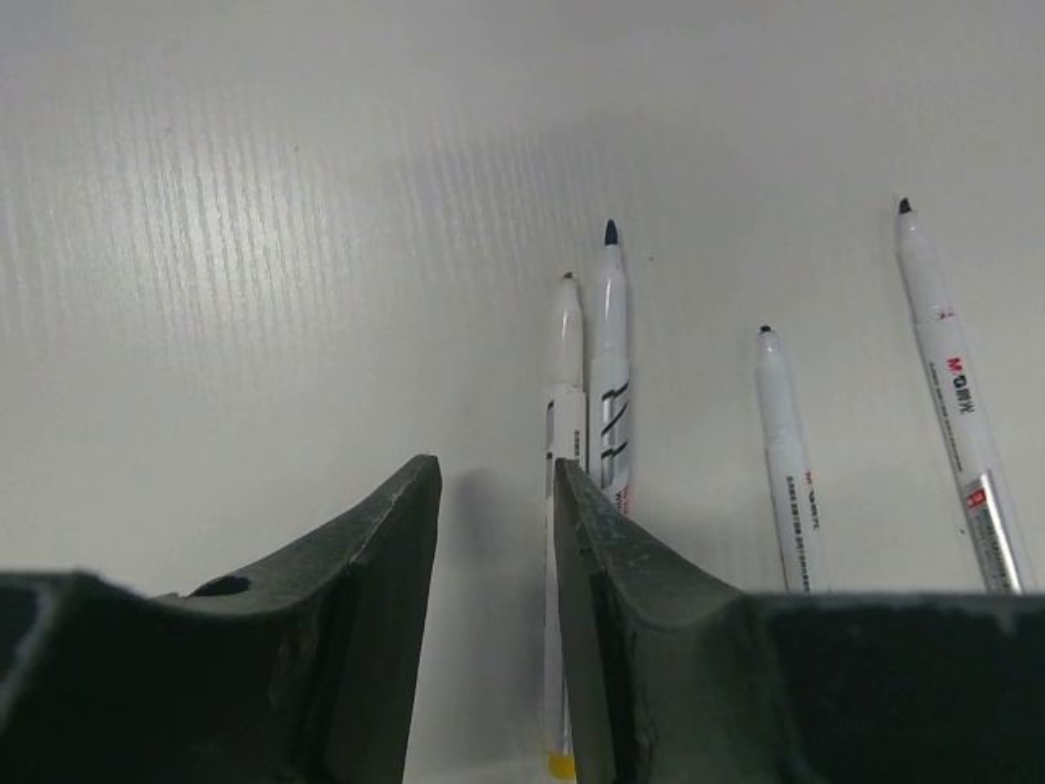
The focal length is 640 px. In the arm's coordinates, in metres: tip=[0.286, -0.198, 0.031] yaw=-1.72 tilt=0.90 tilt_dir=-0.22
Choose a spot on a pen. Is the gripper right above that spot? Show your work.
Pen: at (1006, 567)
Spot straight below the gripper: (521, 470)
Gap right in the picture ≈ 0.129 m
Gap up in the picture ≈ -0.027 m
Picture right, in the arm's axes = (cos(yaw), sin(yaw)) = (cos(-1.72), sin(-1.72)) = (-0.149, -0.989)
Picture up, in the arm's axes = (-sin(yaw), cos(yaw)) = (0.989, -0.149)
Move = gap right * picture right + gap up * picture up = 0.129 * (-0.149, -0.989) + (-0.027) * (0.989, -0.149) = (-0.046, -0.124) m
Goal = tip + move = (0.286, -0.198) + (-0.046, -0.124) = (0.240, -0.322) m
Length of the move = sqrt((-0.046)^2 + (-0.124)^2) = 0.132 m
Lined up (within 0.02 m)? 0.132 >= 0.02, so no
